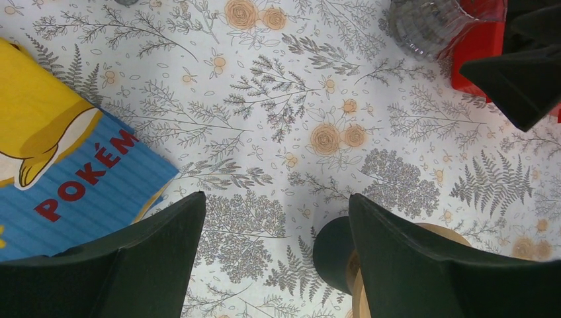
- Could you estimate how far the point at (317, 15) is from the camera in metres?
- 0.359 metres
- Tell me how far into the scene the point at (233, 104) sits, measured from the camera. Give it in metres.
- 0.332 metres
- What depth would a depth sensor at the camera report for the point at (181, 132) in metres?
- 0.317 metres
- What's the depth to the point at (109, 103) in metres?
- 0.300 metres
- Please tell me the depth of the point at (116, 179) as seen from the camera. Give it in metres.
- 0.282 metres
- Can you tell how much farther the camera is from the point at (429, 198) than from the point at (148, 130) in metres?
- 0.086 metres
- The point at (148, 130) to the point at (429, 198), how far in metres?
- 0.371 metres
